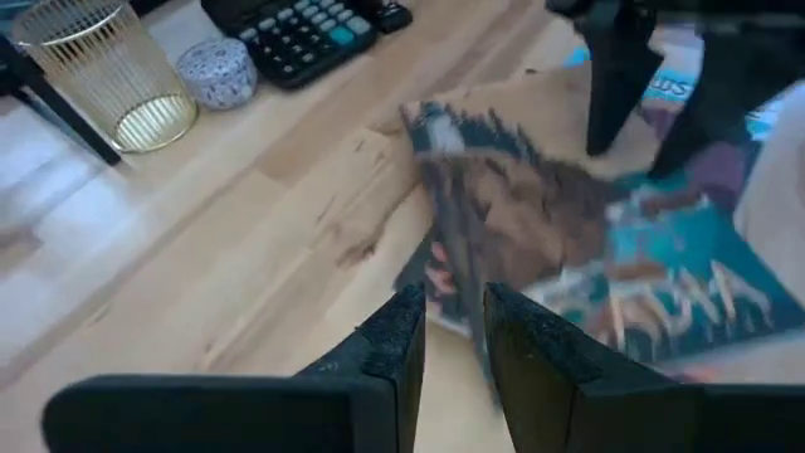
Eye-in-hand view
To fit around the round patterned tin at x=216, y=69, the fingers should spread 5.9 centimetres.
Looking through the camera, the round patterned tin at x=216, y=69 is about 33.9 centimetres away.
